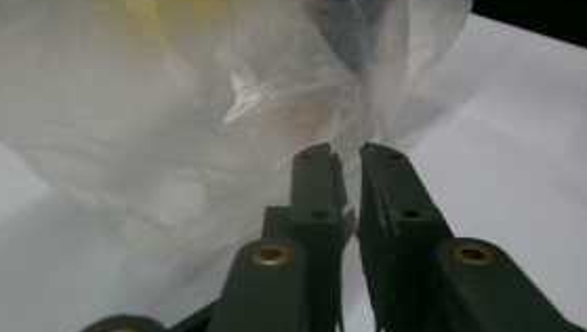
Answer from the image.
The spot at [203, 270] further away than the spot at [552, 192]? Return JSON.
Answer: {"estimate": false}
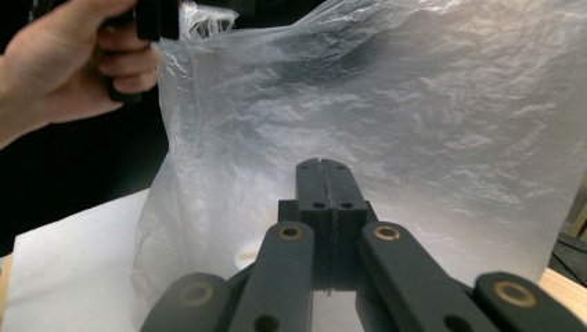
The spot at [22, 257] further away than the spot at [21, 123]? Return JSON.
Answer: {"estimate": true}
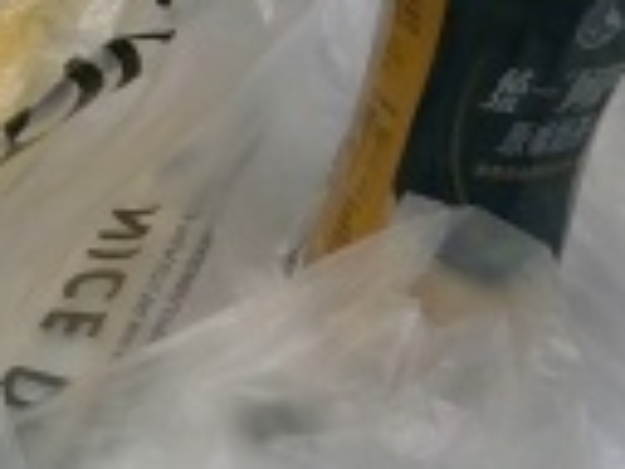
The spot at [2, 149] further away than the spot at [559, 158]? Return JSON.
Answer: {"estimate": false}
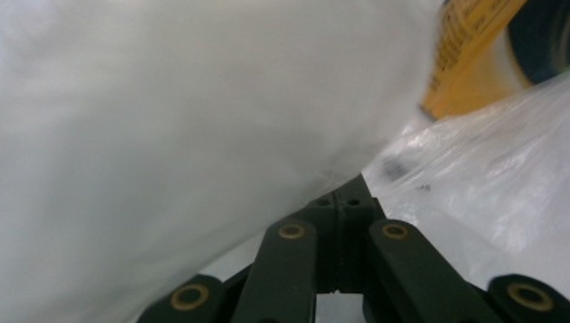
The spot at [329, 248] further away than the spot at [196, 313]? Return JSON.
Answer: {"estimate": true}
